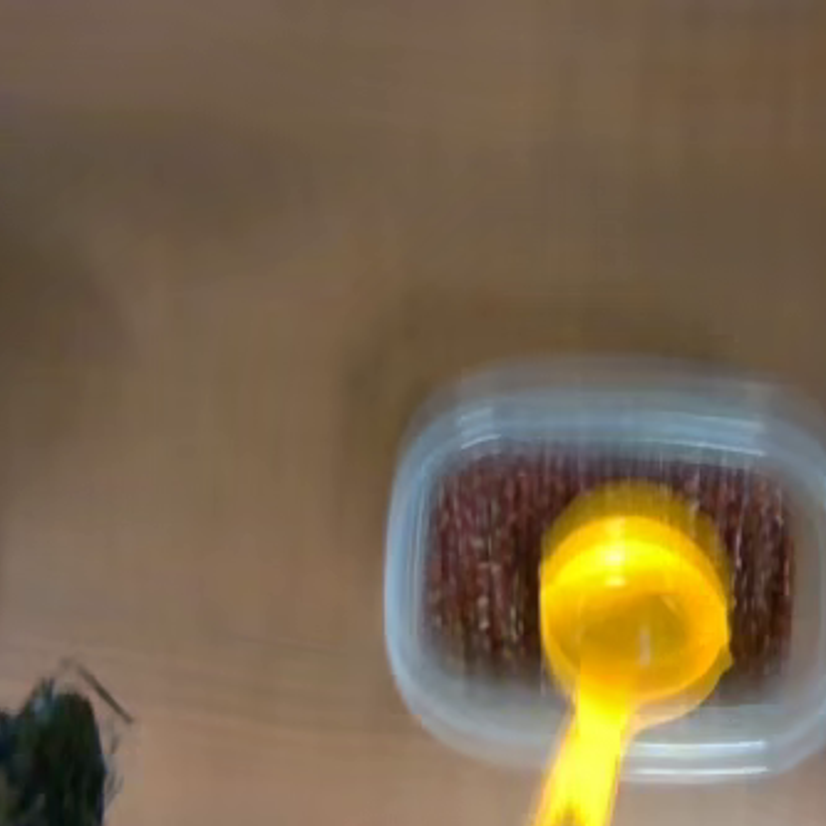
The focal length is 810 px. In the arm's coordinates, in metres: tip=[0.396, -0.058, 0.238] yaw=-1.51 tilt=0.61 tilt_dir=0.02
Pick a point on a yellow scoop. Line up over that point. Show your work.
Yellow scoop: at (631, 569)
Spot straight below the gripper: (482, 642)
Gap right in the image ≈ 0.051 m
Gap up in the image ≈ 0.026 m
Image right, in the arm's axes = (cos(yaw), sin(yaw)) = (cos(-1.51), sin(-1.51)) = (0.061, -0.998)
Image up, in the arm's axes = (-sin(yaw), cos(yaw)) = (0.998, 0.061)
Move = gap right × image right + gap up × image up = 0.051 × (0.061, -0.998) + 0.026 × (0.998, 0.061) = (0.029, -0.049) m
New position = tip + move = (0.396, -0.058) + (0.029, -0.049) = (0.425, -0.107) m
Distance to move = √(0.029² + (-0.049)²) = 0.057 m
Lined up already (within 0.02 m)? 0.057 ≥ 0.02, so no
